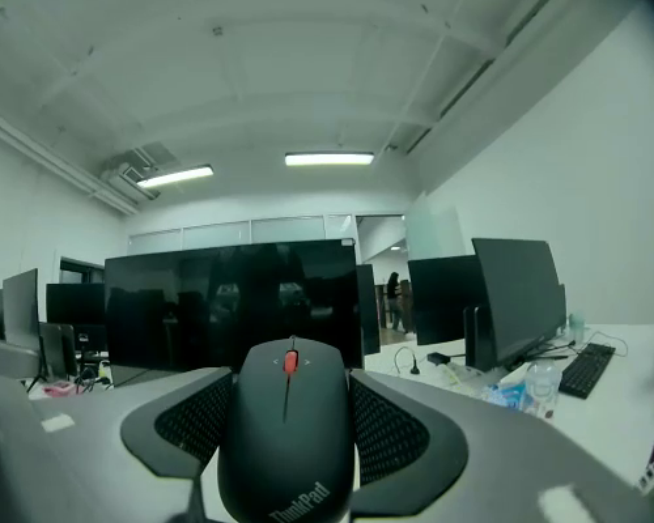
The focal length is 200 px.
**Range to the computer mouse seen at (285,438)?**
Its depth is about 6.9 centimeters.

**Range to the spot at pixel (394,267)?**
Its depth is about 342.5 centimeters.

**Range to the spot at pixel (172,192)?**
Its depth is about 270.6 centimeters.

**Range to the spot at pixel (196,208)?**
Its depth is about 275.4 centimeters.

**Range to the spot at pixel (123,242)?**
Its depth is about 241.2 centimeters.

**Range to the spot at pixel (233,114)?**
Its depth is about 202.0 centimeters.

